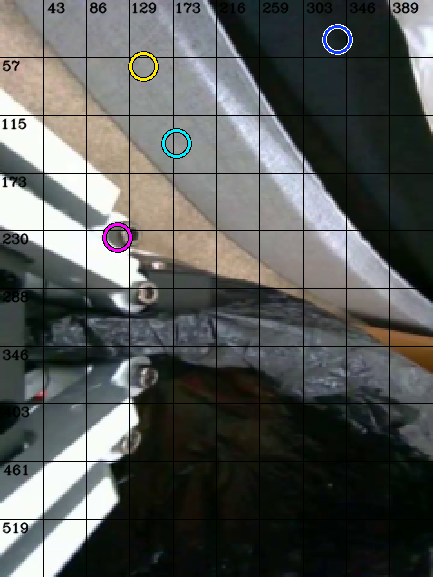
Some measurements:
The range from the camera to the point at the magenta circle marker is 88 mm.
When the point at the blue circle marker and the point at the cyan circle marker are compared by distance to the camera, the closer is the point at the blue circle marker.
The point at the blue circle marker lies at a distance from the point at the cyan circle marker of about 202 mm.
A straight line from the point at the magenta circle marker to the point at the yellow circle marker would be 355 mm long.
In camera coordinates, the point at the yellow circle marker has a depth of 341 mm.
